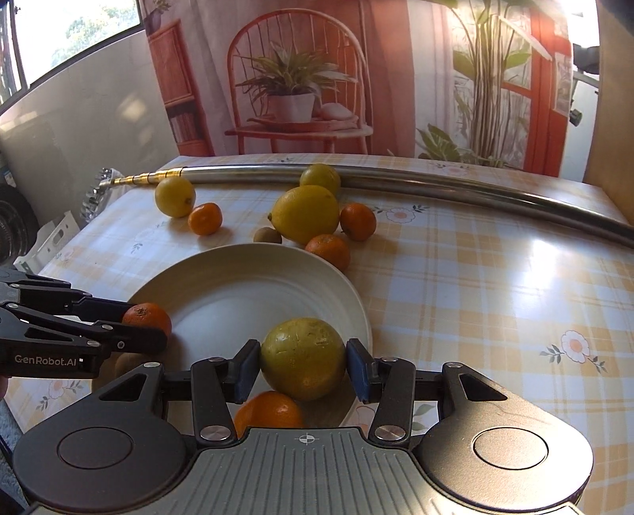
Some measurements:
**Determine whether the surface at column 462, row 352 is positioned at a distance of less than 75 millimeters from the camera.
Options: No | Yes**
No

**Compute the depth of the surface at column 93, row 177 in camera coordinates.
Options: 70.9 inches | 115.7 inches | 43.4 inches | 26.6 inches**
43.4 inches

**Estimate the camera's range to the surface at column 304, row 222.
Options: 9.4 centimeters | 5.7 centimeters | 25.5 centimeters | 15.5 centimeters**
25.5 centimeters

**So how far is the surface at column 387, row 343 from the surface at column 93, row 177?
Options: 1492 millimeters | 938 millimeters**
1492 millimeters

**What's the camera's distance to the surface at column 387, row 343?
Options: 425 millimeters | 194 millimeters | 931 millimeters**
194 millimeters

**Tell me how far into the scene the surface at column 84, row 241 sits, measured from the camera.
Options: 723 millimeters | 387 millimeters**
387 millimeters

